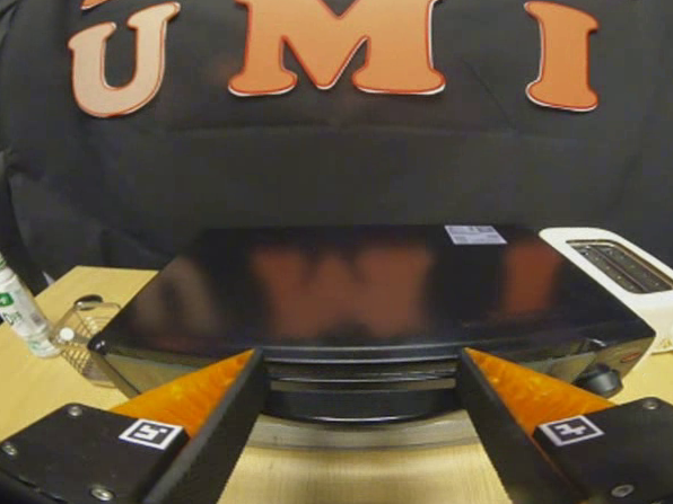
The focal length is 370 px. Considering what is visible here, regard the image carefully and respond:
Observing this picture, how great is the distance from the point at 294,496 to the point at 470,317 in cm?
23.1

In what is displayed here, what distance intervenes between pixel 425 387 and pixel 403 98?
54.9cm

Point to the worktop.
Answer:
(3, 379)

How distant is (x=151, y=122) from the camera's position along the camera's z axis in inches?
24.92

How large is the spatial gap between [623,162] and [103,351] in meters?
0.86

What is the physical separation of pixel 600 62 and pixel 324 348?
753 millimetres

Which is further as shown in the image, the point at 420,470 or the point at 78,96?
the point at 78,96

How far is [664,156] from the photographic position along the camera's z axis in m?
0.54

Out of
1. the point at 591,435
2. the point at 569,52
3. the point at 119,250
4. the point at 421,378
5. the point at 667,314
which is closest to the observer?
the point at 591,435

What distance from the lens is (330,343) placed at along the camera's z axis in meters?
0.19

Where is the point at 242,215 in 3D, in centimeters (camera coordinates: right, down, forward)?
(-18.6, -8.0, 70.8)

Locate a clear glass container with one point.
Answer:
(88, 335)

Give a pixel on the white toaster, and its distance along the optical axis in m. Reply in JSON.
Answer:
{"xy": [623, 271], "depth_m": 0.329}

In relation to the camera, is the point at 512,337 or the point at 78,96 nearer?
the point at 512,337

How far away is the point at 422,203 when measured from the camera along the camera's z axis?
25.87 inches

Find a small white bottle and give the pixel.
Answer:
(14,302)

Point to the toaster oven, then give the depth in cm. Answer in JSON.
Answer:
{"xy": [369, 293], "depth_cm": 24.5}

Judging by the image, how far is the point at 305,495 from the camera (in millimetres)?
248

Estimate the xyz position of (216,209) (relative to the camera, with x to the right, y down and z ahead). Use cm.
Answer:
(-24.1, -9.6, 70.7)

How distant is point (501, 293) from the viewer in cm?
23.6

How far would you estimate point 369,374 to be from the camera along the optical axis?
0.600 feet

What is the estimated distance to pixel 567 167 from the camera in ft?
1.93
